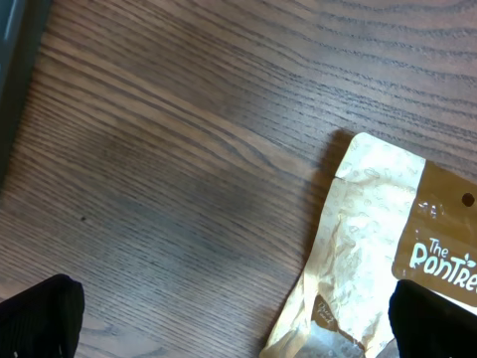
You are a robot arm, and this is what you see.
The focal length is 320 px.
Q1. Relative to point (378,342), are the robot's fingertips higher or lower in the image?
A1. higher

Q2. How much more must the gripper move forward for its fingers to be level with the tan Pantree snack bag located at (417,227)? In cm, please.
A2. 7.4 cm

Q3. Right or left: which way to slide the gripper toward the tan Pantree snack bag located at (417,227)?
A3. right

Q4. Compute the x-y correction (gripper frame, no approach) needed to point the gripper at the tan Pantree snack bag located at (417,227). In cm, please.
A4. right 10.0 cm, down 2.7 cm

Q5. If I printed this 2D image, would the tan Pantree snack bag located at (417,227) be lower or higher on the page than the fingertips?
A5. higher

